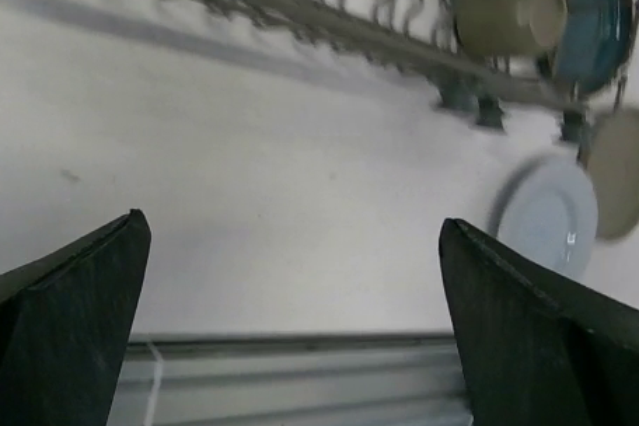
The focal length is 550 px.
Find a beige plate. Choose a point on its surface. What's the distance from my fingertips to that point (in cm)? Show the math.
Where the fingertips would meet: pixel (292, 227), depth ~ 14.9 cm
Beige plate: pixel (625, 152), depth ~ 56.3 cm
Ahead = object depth - fingertip depth = 56.3 - 14.9 = 41.4 cm
Right of the fingertips ~ 32.8 cm
Down from the fingertips ~ -2.8 cm
Distance = sqrt(ahead**2 + right**2 + down**2) = sqrt(41.4**2 + 32.8**2 + (-2.8)**2) = 52.9 cm
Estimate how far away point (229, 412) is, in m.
0.352
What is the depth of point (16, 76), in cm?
25.7
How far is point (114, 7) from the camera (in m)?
0.276
